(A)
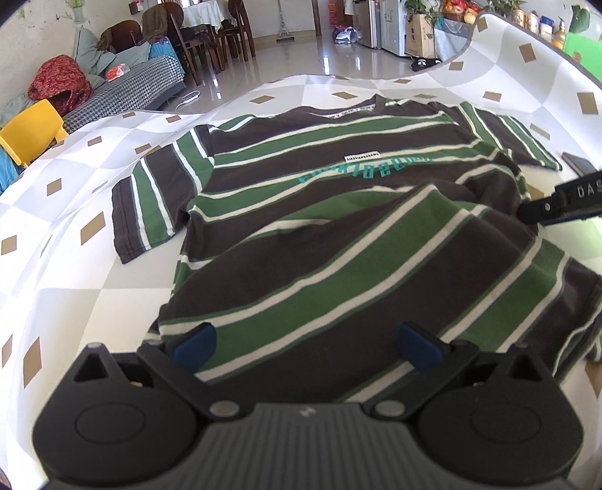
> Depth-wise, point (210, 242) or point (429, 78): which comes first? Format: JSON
{"estimate": "point (210, 242)"}
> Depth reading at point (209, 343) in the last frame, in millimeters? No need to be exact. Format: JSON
{"estimate_mm": 129}
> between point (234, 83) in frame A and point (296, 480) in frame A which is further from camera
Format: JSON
{"estimate": "point (234, 83) in frame A"}
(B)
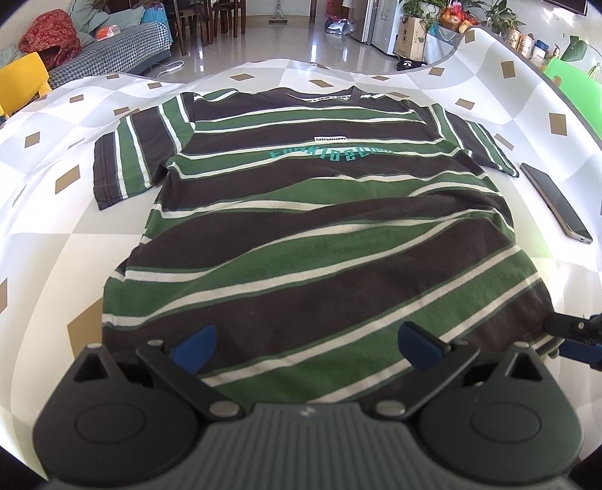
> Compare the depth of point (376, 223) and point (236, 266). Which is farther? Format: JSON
{"estimate": "point (376, 223)"}
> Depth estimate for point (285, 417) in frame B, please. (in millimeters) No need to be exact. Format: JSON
{"estimate_mm": 56}
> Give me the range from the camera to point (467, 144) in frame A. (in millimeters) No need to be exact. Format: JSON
{"estimate_mm": 288}
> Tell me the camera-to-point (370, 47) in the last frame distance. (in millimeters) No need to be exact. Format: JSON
{"estimate_mm": 2113}
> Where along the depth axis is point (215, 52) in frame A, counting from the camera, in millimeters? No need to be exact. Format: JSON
{"estimate_mm": 1961}
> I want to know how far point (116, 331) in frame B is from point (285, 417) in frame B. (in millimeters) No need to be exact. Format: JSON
{"estimate_mm": 149}
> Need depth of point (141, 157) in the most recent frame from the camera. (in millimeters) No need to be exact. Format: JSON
{"estimate_mm": 273}
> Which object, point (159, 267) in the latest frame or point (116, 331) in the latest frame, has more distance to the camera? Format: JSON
{"estimate": "point (159, 267) in the latest frame"}
